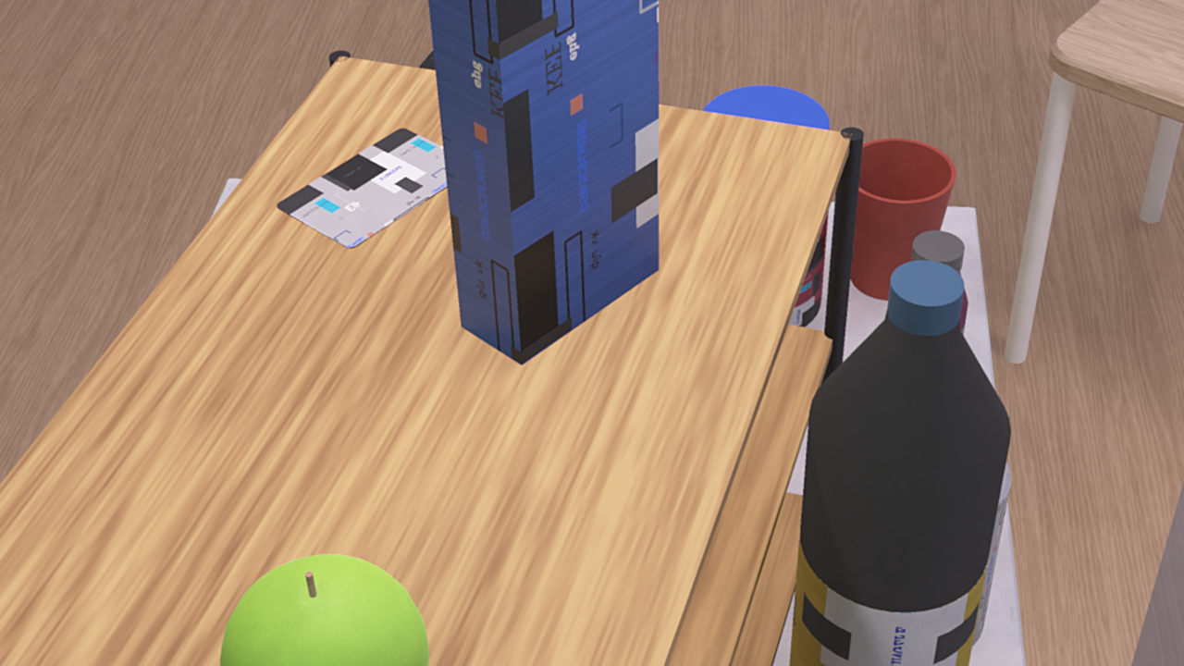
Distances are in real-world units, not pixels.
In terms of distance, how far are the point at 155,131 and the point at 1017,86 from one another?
135.2 centimetres

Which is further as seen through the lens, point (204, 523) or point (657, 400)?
point (657, 400)

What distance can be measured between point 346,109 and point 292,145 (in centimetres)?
4.0

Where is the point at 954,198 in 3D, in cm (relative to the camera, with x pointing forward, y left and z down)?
(248.8, -52.5, -19.5)

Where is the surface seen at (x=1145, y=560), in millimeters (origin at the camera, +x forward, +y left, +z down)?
(1958, -632, 259)

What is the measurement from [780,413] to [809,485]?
0.427 ft

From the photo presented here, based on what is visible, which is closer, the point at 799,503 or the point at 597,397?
the point at 597,397

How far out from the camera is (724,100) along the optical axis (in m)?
1.099

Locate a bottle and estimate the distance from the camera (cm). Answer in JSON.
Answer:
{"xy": [900, 488], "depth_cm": 72.4}

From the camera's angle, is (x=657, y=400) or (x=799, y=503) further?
(x=799, y=503)

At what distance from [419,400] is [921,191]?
1.842 ft

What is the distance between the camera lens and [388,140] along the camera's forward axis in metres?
0.863

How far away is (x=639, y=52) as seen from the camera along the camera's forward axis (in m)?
0.694

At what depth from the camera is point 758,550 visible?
0.825 m

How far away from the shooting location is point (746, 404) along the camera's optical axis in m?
0.711

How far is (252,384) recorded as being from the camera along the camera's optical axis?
0.729 metres

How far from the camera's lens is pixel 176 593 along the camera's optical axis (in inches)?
25.26

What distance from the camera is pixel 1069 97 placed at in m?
1.952
